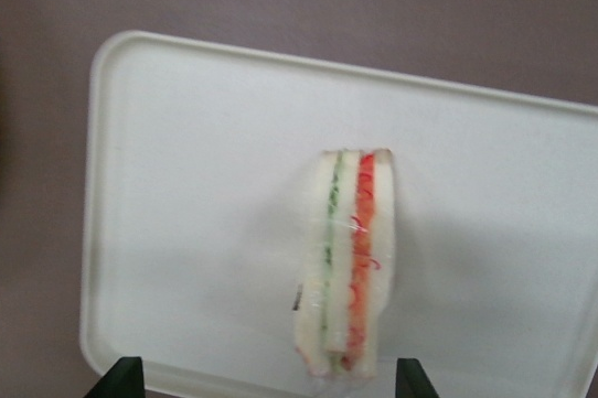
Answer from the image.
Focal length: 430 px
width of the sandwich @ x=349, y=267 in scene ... 0.052 meters
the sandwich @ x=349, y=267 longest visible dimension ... 0.138 meters
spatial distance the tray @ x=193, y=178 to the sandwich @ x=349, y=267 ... 0.140 meters
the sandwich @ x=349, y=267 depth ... 0.239 meters
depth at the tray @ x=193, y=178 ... 0.310 meters
